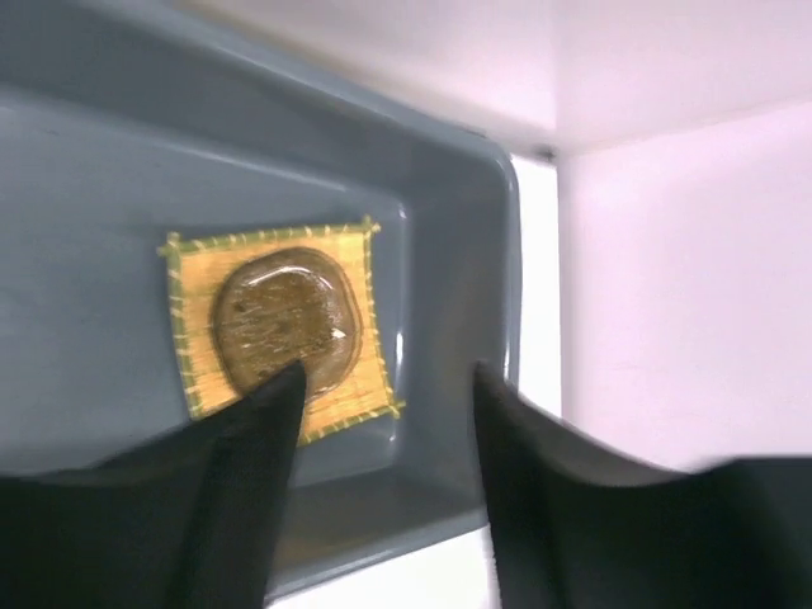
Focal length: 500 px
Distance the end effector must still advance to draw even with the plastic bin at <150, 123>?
0.294 meters.
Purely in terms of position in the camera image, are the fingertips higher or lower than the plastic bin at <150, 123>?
Lower.
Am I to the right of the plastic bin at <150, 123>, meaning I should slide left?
Yes.
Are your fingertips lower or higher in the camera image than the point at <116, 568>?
Higher.
